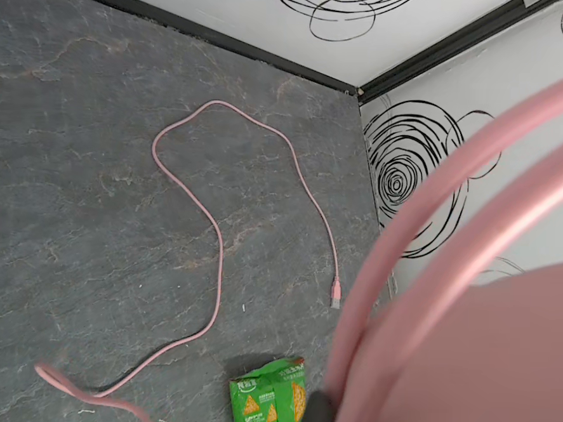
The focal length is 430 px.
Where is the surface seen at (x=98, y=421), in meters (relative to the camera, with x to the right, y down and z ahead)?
(-0.179, 0.195, 0.483)

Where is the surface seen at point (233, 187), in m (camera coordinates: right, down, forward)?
(-0.066, -0.035, 0.647)

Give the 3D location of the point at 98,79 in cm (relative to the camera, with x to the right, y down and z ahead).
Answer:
(-22.2, -15.5, 55.2)

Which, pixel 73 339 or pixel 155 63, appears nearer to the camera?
pixel 73 339

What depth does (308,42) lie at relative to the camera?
2.529 feet

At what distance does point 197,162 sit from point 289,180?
16.7 centimetres

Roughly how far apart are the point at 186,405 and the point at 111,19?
1.517 ft

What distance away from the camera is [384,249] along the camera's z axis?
8.6cm

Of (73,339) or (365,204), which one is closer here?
(73,339)

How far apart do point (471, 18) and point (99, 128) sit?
0.645 meters

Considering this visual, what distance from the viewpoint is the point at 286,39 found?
755mm

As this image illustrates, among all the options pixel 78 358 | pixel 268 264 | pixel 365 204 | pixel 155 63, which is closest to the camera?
pixel 78 358

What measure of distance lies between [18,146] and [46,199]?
5.9 centimetres

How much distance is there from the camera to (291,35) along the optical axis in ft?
2.447

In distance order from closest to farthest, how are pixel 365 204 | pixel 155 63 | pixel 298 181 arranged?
pixel 155 63
pixel 298 181
pixel 365 204

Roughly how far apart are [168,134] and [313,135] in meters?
0.283

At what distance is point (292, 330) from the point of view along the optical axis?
2.159ft

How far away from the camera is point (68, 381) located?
474mm

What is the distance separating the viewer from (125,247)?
53.3cm

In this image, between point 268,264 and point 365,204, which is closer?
point 268,264

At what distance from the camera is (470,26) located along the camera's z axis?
73.9 cm

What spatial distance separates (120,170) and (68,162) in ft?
0.179

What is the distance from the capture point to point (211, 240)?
60.6 cm
